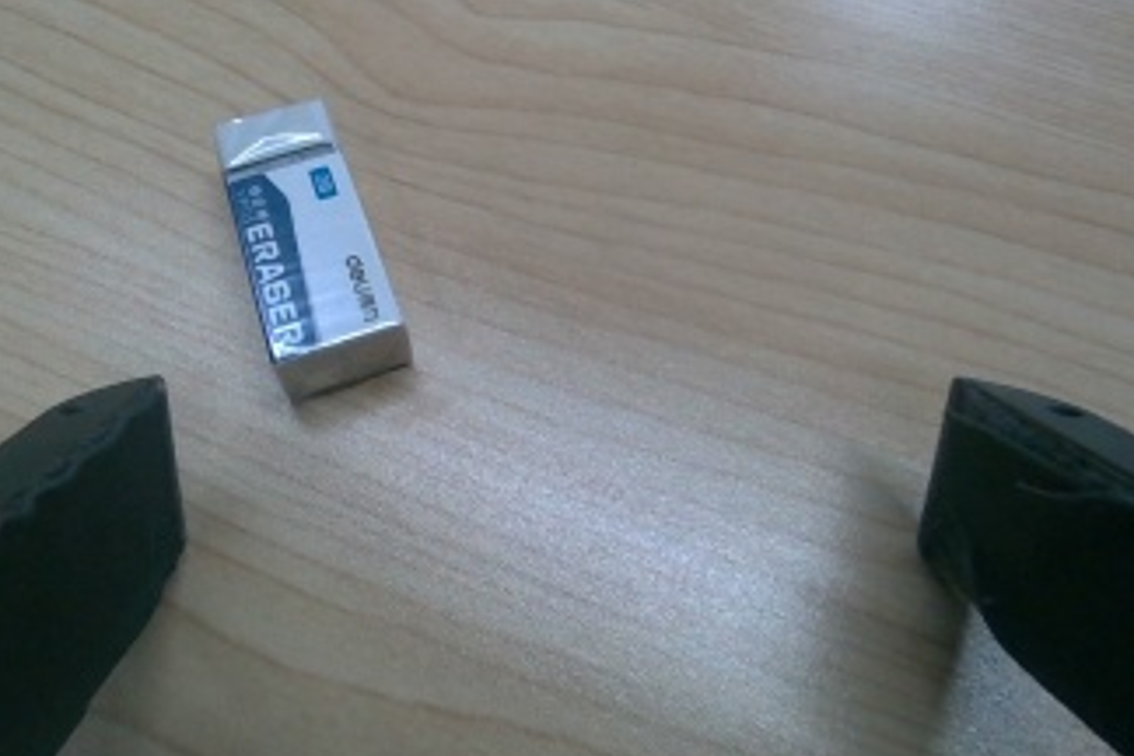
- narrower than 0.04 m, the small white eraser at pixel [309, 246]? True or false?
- True.
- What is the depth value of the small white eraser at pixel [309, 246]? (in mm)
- Close to 104 mm.
